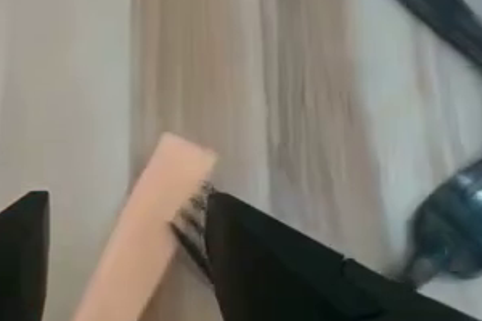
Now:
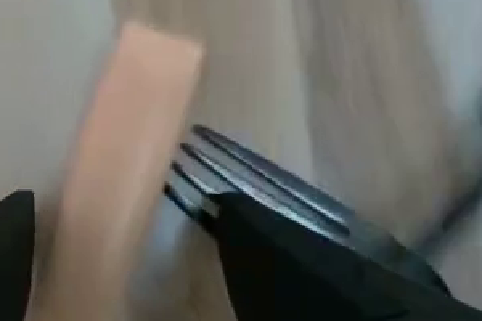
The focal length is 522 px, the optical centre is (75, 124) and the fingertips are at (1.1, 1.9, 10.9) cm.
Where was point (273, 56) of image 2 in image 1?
[248, 154]
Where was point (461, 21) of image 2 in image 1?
[402, 138]
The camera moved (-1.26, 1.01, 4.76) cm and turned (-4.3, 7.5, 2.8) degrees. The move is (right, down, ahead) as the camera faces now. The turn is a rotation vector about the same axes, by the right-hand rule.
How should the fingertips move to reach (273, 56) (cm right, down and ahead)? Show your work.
In image 1: (248, 154)
Lens distortion: small
Corrected for the turn = (248, 154) rotated by (4.3, -7.5, -2.8) degrees = (175, 108)
Shift in x = 175 - 273 = -98 px
Pixels from centre = 175 - 75 = 100 px
Depth = (focal length * move right - pixels from centre * move ahead) / shift = (522 * (-1.26) - 100 * 4.76) / (-98) = (-657.72 - 476) / (-98) = -1133.72 / (-98) = 11.6 cm
Right of the camera = (x - centre x) * depth / focal length = (273 - 75) * 11.6 / 522 = 4.4 cm
Down from the camera = (y - centre y) * depth / focal length = (56 - 124) * 11.6 / 522 = -1.5 cm
Offset = (right, down, depth) - fingertips = (4.4, -1.5, 11.6) - (1.1, 1.9, 10.9) = (3.3, -3.4, 0.7) cm
Between the fingers? no
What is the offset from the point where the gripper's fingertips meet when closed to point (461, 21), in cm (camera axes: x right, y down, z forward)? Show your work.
In image 1: (402, 138)
Lens distortion: small
Corrected for the turn = (402, 138) rotated by (4.3, -7.5, -2.8) degrees = (313, 86)
Shift in x = 313 - 461 = -148 px
Pixels from centre = 313 - 75 = 238 px
Depth = (focal length * move right - pixels from centre * move ahead) / shift = (522 * (-1.26) - 238 * 4.76) / (-148) = (-657.72 - 1132.88) / (-148) = -1790.6 / (-148) = 12.1 cm
Right of the camera ~ 9.1 cm
Down from the camera ~ -2.4 cm
Offset = (right, down, depth) - fingertips = (9.1, -2.4, 12.1) - (1.1, 1.9, 10.9) = (8.0, -4.3, 1.2) cm
Between the fingers? no
